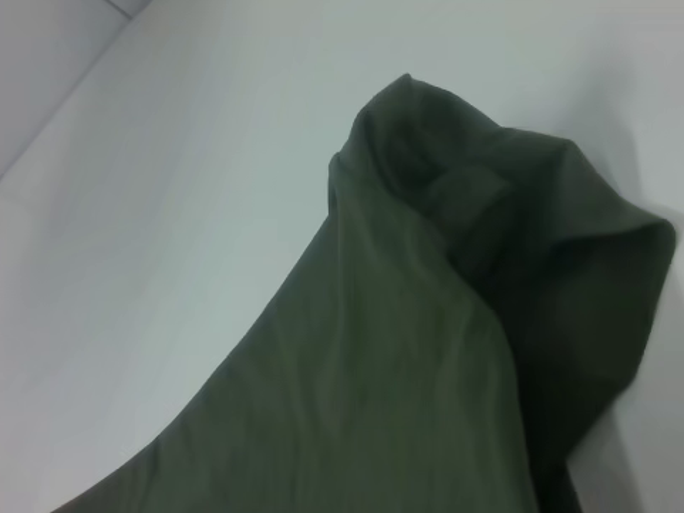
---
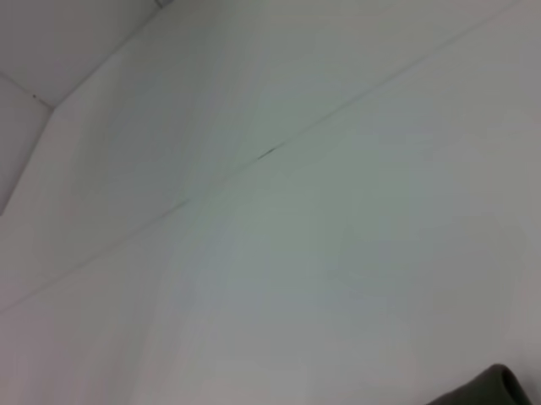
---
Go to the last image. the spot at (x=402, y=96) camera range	35.0 centimetres
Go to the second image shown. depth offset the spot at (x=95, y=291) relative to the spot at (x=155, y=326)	11.2 centimetres
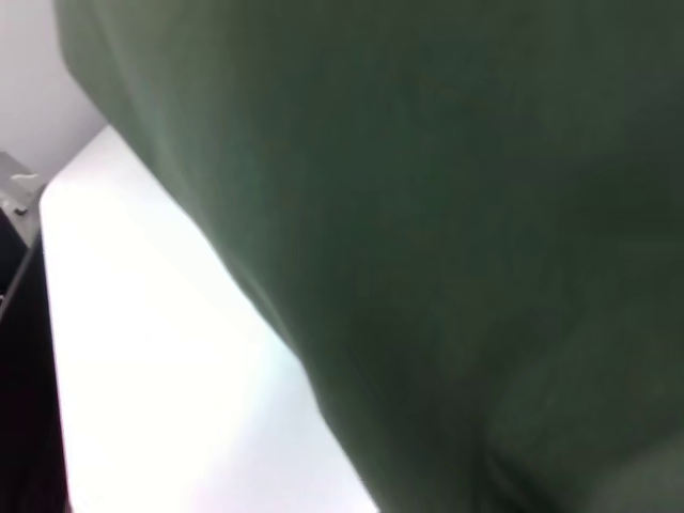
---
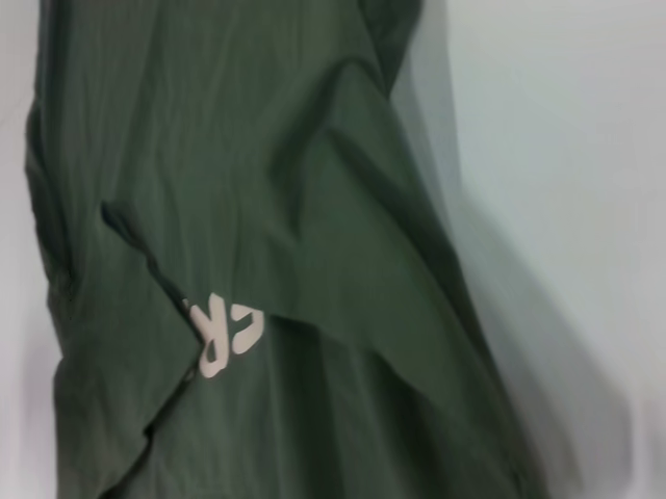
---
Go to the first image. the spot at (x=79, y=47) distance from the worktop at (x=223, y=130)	56.2 centimetres
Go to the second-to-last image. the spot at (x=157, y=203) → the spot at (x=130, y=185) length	6.0 centimetres
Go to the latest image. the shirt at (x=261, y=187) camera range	31.4 centimetres
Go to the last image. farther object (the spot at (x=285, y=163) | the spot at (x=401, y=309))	The spot at (x=285, y=163)
